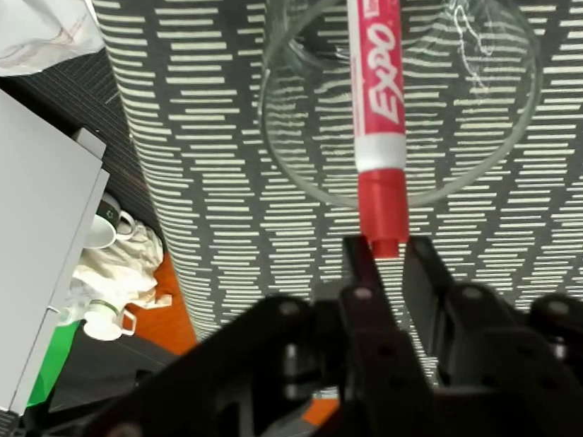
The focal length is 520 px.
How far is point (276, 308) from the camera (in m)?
0.119
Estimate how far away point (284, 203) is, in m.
0.295
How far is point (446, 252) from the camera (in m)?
0.332
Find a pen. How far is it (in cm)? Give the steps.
Pixel: (381, 85)
Edge pixels: (354, 121), (404, 119)
Size in the image = √((404 − 354)² + (121 − 119)²) = 50 px
True size ≈ 1.7 cm
Distance = focal length × true size ÷ size in the image = 520 × 1.7 ÷ 50 = 17.7 cm
